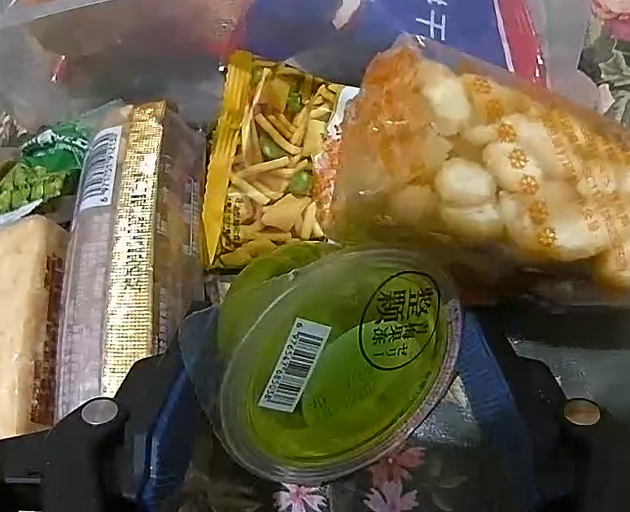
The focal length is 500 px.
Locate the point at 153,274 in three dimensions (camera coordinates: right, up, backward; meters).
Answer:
(-0.040, -0.005, -0.121)

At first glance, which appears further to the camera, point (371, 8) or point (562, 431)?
point (371, 8)

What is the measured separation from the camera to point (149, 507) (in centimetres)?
6.9

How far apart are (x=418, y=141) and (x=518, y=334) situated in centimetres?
6.4

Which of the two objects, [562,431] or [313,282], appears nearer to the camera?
[562,431]

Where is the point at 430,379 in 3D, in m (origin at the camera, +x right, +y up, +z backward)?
(0.024, -0.026, -0.101)

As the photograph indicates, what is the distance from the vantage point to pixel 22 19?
140mm

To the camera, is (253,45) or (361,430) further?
(253,45)

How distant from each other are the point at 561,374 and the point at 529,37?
3.31 inches

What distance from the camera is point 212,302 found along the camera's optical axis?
14.3 centimetres

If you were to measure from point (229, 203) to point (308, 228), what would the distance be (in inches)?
1.01

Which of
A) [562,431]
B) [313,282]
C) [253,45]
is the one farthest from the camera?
[253,45]

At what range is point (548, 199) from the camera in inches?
3.20

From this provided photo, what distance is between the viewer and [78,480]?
0.063 metres

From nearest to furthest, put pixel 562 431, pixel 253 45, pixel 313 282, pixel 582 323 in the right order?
pixel 562 431, pixel 313 282, pixel 582 323, pixel 253 45

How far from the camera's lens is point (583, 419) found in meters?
0.072

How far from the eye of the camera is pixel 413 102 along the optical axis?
0.082 meters

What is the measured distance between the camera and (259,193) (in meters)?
0.138

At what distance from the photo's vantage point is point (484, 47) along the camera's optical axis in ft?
0.380

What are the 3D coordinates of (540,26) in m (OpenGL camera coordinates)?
(0.054, 0.054, -0.103)

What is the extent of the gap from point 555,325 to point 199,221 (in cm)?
10.3

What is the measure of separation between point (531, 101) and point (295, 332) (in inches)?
2.43

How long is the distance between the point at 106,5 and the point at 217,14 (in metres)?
0.037
